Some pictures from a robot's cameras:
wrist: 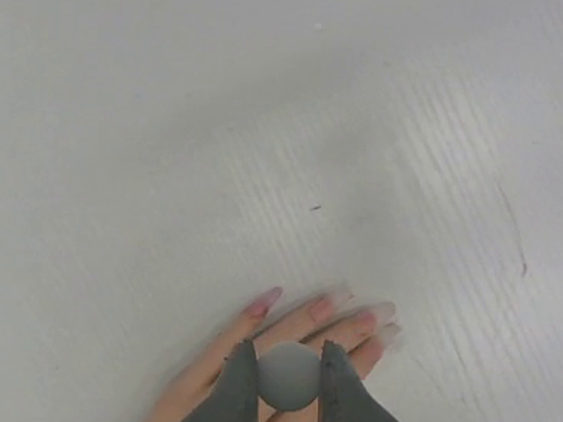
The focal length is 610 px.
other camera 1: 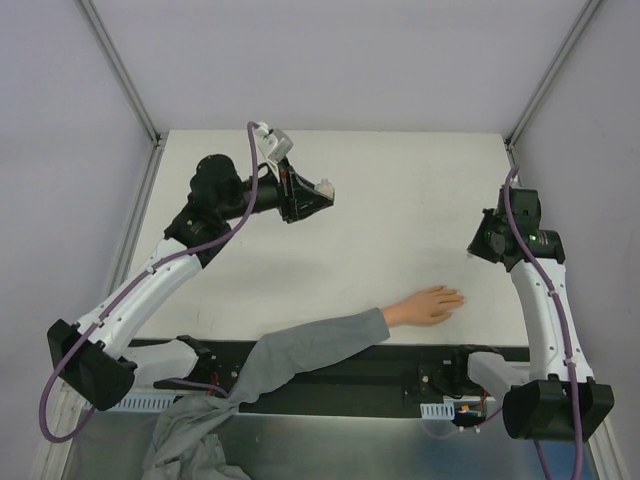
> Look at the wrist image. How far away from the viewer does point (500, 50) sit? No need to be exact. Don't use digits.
two hundred eighty-five millimetres
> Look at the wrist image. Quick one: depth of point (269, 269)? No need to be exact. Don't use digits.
three hundred eleven millimetres
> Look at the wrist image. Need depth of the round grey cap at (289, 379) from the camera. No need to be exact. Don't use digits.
one hundred thirty-two millimetres
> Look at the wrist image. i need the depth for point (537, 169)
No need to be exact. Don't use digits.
two hundred eighty-eight millimetres
